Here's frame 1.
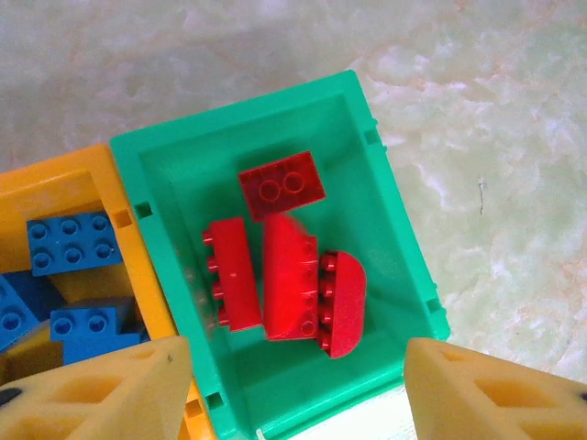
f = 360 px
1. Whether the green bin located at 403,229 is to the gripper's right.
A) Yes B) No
A
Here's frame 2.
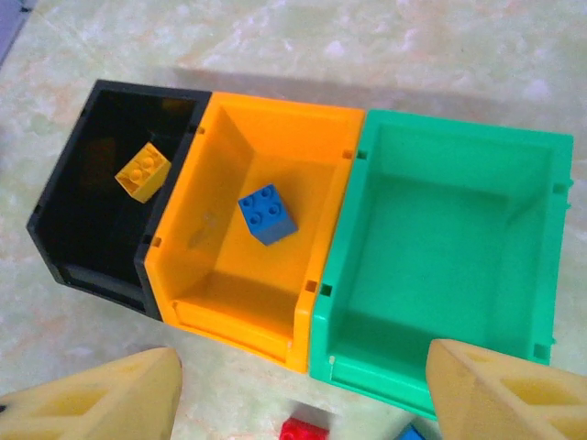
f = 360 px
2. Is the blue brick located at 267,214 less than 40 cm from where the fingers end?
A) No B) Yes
B
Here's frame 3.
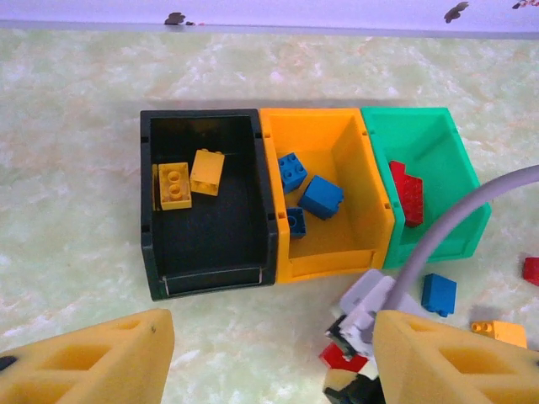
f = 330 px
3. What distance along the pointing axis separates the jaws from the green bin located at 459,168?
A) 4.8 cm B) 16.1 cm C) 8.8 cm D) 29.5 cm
D
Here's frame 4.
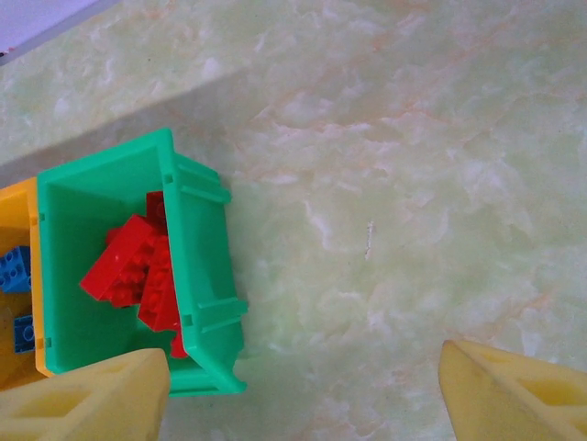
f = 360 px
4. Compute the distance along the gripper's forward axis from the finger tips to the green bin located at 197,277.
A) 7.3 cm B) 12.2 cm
B
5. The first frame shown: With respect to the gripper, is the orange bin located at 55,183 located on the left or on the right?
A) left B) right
A
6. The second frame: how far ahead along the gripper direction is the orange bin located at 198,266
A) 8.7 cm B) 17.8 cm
B
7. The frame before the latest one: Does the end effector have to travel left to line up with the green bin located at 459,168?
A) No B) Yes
A
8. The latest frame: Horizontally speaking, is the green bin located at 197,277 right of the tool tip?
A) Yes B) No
B
